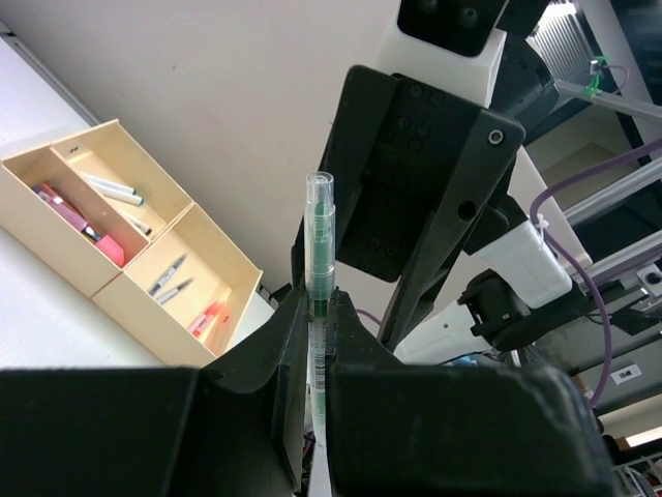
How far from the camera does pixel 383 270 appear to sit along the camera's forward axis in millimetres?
218

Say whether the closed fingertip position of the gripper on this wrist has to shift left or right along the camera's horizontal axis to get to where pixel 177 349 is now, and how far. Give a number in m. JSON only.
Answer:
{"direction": "left", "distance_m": 0.198}

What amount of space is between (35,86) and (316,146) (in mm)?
450

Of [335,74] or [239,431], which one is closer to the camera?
[239,431]

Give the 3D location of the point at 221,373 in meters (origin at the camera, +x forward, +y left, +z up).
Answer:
(0.074, 0.021, -0.023)

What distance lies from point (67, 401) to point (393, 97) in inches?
6.61

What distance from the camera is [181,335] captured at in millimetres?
512

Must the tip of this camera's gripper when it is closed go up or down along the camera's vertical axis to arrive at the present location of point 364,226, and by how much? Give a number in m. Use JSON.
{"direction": "up", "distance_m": 0.030}

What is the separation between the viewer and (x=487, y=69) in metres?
0.173

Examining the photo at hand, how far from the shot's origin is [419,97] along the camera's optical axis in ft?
0.577

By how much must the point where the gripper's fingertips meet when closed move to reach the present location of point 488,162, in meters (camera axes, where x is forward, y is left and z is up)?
(0.020, -0.071, 0.055)

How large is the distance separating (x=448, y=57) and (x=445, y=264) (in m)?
0.094

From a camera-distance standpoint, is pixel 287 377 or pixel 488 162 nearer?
pixel 287 377

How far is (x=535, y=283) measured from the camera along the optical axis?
0.448 metres

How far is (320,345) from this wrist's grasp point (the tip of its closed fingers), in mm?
17

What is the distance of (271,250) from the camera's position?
87.0cm

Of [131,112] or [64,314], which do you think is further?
[131,112]

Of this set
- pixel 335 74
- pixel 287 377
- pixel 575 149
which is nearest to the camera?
pixel 287 377

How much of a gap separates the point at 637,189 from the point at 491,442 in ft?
3.661

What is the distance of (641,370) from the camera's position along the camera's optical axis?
3.451 m

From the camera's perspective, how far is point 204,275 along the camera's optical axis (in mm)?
692

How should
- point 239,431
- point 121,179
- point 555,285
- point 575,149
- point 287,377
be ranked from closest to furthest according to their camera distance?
point 239,431, point 287,377, point 555,285, point 121,179, point 575,149

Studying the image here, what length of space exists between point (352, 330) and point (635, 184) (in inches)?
40.86

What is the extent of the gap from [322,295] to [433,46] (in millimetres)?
119

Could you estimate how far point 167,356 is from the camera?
532mm

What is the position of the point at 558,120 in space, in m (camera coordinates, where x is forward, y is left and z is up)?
(3.397, -1.885, 1.080)

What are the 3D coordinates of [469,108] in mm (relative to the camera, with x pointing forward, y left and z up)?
(174, -58, 60)
